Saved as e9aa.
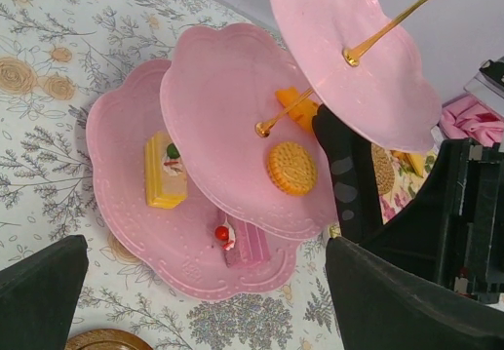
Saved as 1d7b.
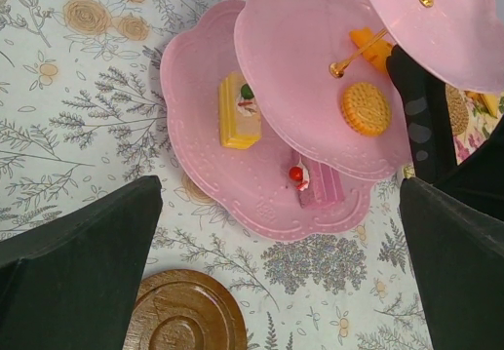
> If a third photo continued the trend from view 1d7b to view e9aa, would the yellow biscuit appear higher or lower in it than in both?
lower
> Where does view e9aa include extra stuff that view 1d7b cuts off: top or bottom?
top
